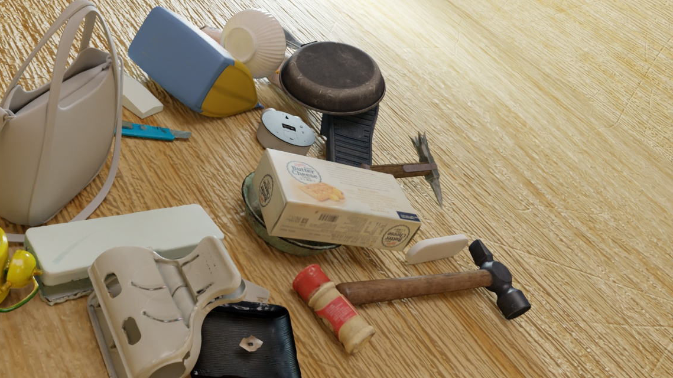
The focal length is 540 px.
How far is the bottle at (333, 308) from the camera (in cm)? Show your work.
Edge pixels: (300, 271), (363, 344)
Actual size across the line of sight ≈ 11.2 cm
Apparent size = √((363 − 300)² + (344 − 271)²) = 96 px
Depth = focal length × actual size / apparent size = 540 × 11.2 / 96 = 63.0 cm
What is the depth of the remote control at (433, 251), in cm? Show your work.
Edge pixels: (405, 254), (468, 243)
Actual size across the line of sight ≈ 9.7 cm
Apparent size = √((468 − 405)² + (254 − 243)²) = 64 px
Depth = focal length × actual size / apparent size = 540 × 9.7 / 64 = 81.8 cm
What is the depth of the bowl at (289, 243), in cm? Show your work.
Edge pixels: (246, 176), (333, 249)
Actual size across the line of sight ≈ 15.3 cm
Apparent size = √((333 − 246)² + (249 − 176)²) = 114 px
Depth = focal length × actual size / apparent size = 540 × 15.3 / 114 = 72.5 cm
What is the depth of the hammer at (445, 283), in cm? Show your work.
Edge pixels: (336, 285), (529, 302)
Actual size across the line of sight ≈ 26.8 cm
Apparent size = √((529 − 336)² + (302 − 285)²) = 194 px
Depth = focal length × actual size / apparent size = 540 × 26.8 / 194 = 74.6 cm
